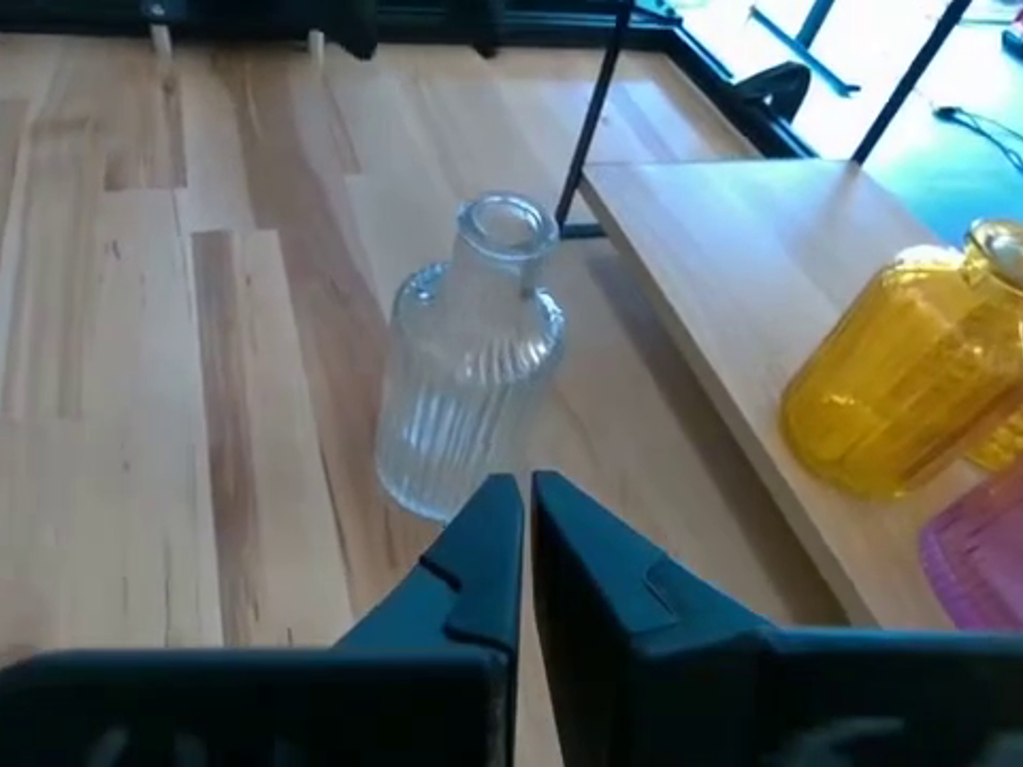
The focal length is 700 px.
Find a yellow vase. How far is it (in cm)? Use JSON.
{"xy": [945, 350], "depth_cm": 21.6}
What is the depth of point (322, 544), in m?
0.26
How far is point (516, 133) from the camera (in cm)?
48.2
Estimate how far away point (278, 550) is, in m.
0.26
